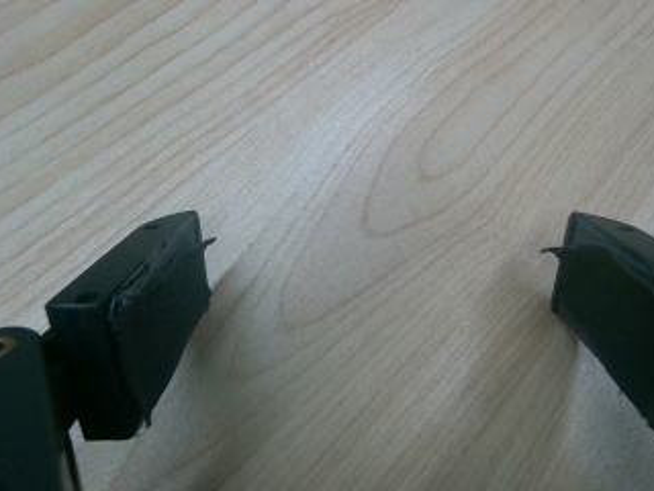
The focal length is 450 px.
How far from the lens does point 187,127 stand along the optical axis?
0.144 metres

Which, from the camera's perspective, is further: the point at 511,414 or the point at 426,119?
the point at 426,119

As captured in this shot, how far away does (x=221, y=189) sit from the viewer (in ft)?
0.446

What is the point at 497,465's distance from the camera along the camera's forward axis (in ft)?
0.347

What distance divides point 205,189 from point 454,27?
0.344 ft

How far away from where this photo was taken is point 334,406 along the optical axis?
0.112 metres

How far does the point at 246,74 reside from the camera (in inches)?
5.95

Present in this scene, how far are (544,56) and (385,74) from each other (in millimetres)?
57

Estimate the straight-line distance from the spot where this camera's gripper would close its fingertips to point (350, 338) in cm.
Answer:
2.5

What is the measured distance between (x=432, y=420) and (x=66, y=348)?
83mm

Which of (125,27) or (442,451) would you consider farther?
(125,27)

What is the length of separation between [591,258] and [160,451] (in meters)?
0.108

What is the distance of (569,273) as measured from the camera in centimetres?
9.8

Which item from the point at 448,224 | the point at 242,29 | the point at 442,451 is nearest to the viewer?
the point at 442,451

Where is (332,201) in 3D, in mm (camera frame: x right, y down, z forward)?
(2, -13, 134)

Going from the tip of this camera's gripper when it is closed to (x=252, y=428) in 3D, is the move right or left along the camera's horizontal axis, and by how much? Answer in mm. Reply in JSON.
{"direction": "left", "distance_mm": 33}

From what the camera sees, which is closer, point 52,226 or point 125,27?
point 52,226

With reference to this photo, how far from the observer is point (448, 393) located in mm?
112

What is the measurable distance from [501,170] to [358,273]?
56 millimetres

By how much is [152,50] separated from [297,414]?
0.130 metres

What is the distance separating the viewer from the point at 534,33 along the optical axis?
0.510 feet

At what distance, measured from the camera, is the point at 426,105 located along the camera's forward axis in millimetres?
146

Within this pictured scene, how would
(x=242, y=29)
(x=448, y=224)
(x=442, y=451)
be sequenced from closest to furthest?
(x=442, y=451)
(x=448, y=224)
(x=242, y=29)

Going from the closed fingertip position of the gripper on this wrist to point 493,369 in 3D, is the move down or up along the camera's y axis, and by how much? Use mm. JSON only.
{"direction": "down", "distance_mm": 30}

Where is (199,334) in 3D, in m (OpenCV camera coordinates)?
(-0.034, 0.024, 0.120)

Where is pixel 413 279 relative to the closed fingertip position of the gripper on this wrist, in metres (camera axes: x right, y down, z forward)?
(0.009, 0.007, 0.012)

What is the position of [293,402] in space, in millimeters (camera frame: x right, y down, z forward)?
(-8, 40, 112)
